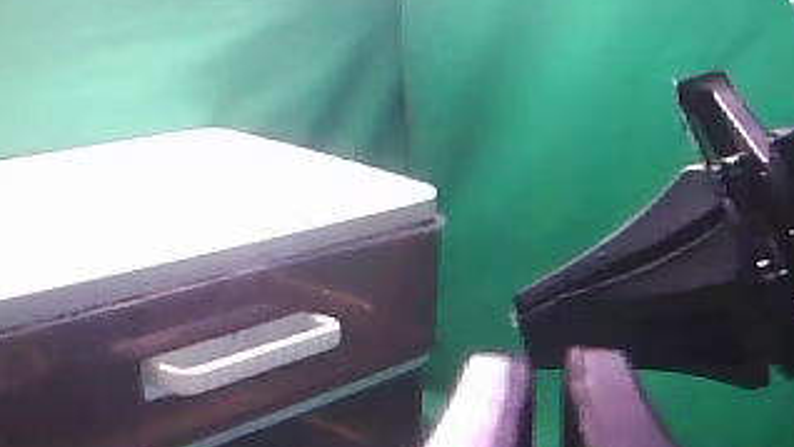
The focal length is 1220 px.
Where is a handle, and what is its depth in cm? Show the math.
Location: (208, 365)
Edges: (144, 385), (337, 325)
Size in pixels = sqrt((337 - 144)^2 + (385 - 325)^2) = 202 px
Real size ≈ 10.1 cm
Depth = focal length * real size / size in pixels = 1220 * 10.1 / 202 = 61.0 cm
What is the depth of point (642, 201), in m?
0.882
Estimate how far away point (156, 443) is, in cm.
60.8
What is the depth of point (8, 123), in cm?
77.4
